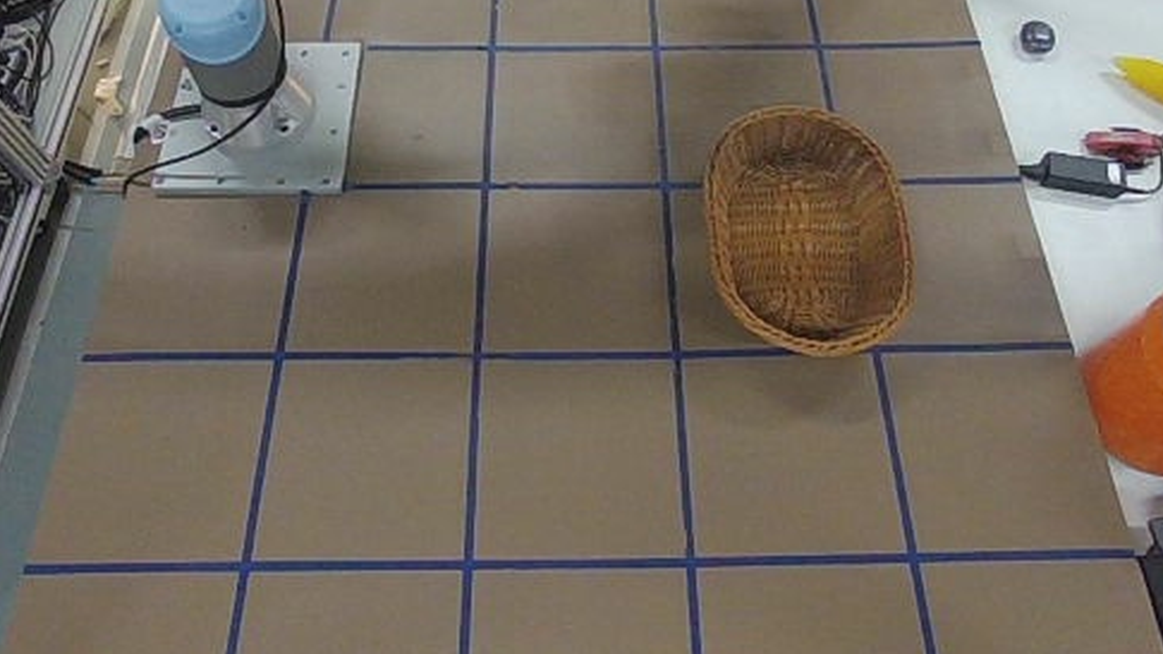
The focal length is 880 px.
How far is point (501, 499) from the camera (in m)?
0.980
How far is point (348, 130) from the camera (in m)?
1.221
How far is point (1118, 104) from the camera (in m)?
1.340
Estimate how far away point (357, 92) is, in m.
1.261
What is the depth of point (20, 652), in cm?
90.6
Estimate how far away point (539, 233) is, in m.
1.147
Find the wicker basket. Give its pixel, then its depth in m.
(812, 252), 1.111 m
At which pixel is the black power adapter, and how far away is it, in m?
(1073, 171), 1.257 m
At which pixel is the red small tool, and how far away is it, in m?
(1125, 144), 1.273 m
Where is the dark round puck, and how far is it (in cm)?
(1034, 37), 138.7 cm
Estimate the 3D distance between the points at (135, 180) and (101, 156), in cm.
114.7
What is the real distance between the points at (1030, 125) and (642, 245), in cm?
64.2
